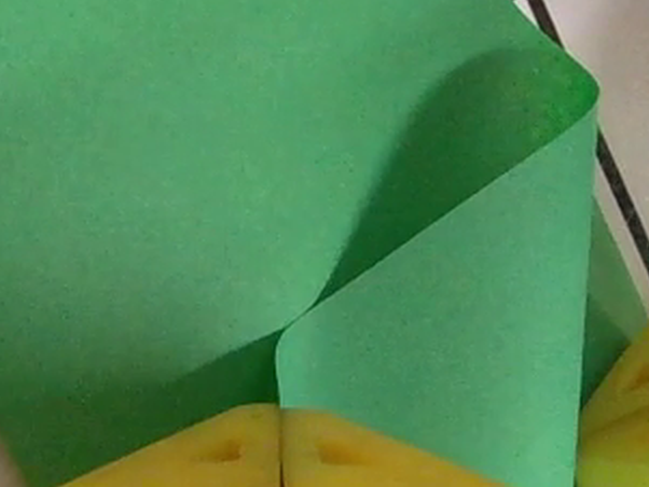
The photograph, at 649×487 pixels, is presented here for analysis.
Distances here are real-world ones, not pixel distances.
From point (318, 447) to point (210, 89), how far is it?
0.043 meters

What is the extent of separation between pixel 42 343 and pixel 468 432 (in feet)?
0.179

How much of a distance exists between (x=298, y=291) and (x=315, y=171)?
0.050ft

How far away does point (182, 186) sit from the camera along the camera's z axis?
0.097m

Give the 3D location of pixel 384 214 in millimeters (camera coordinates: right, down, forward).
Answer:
(8, -4, 115)

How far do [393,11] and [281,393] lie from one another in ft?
0.179

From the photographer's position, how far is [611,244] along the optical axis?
0.144 metres

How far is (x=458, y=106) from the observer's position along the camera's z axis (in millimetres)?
123

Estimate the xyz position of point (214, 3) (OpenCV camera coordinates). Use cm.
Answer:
(-1.3, -2.9, 10.1)

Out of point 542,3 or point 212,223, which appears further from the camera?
point 542,3

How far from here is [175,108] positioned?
9.7 centimetres

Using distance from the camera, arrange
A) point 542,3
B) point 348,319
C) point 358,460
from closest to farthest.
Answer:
point 358,460
point 348,319
point 542,3

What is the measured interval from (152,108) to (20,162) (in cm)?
1.7

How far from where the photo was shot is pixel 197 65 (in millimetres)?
99

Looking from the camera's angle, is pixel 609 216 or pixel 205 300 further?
pixel 609 216

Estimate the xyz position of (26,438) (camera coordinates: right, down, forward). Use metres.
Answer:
(-0.030, 0.019, 0.085)

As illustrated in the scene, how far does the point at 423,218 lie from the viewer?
0.118 meters

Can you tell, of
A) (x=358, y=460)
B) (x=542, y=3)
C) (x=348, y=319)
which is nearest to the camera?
(x=358, y=460)

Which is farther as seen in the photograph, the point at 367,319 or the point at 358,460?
the point at 367,319

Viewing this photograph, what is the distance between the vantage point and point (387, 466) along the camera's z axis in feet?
0.262

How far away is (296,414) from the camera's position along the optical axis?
90mm

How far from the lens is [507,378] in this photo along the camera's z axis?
0.114 m
